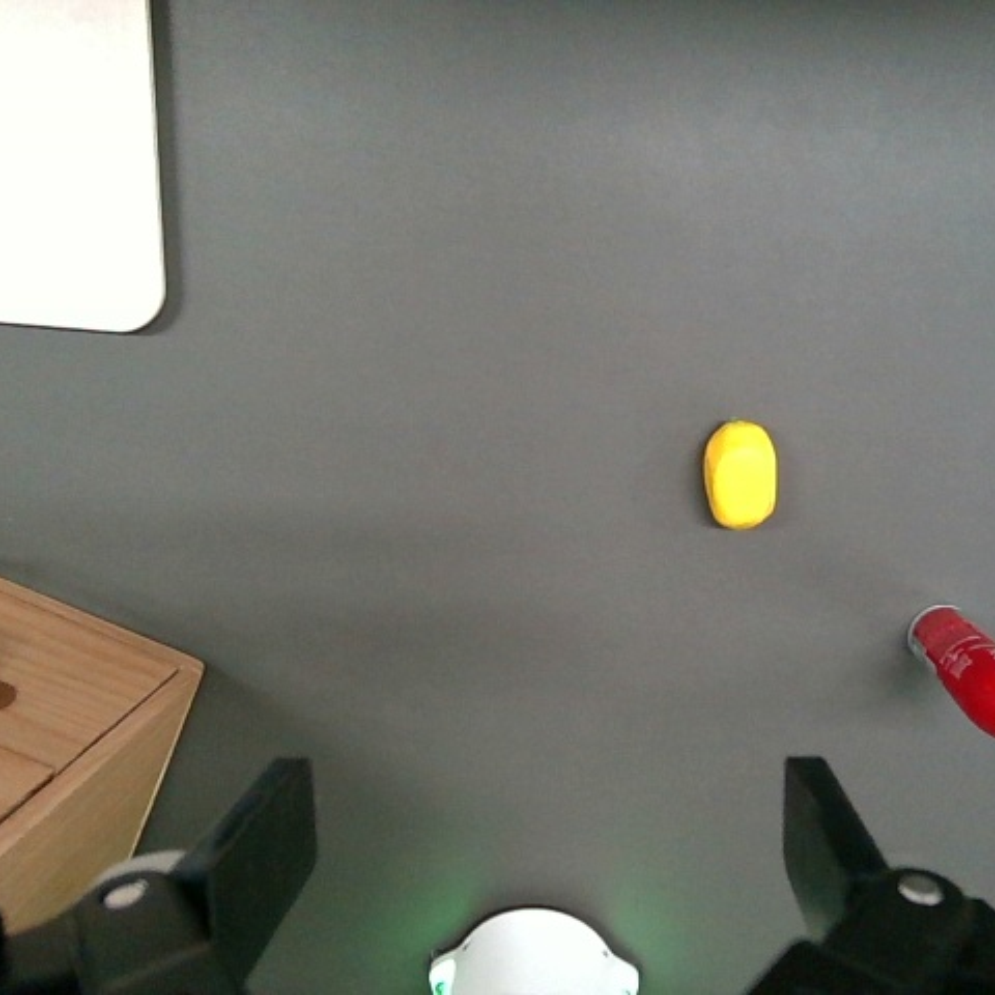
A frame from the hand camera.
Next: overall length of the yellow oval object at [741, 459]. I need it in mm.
76

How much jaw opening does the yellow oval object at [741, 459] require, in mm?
50

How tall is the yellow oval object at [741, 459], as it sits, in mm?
42

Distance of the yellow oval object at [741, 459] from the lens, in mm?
564

